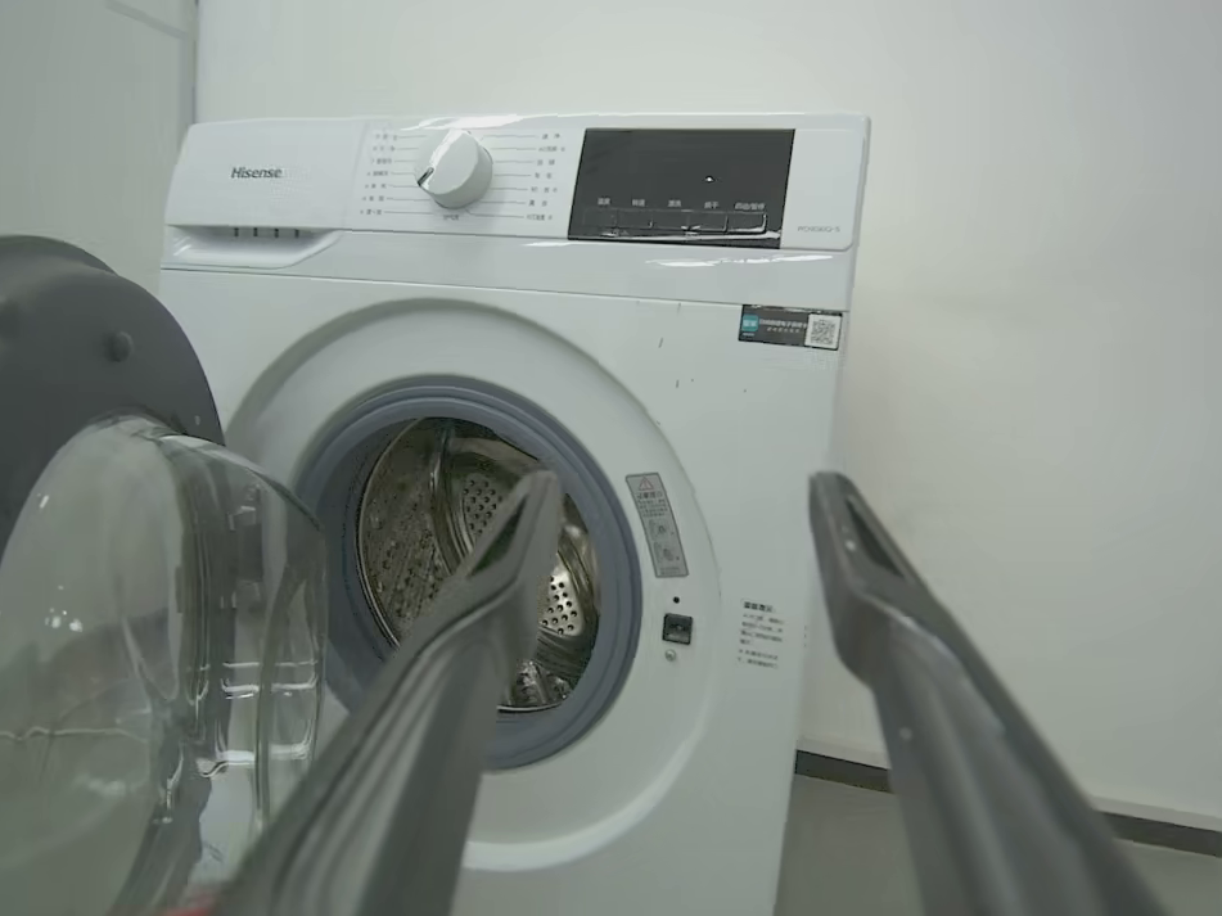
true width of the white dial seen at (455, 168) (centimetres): 5
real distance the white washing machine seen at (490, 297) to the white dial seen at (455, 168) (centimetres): 9
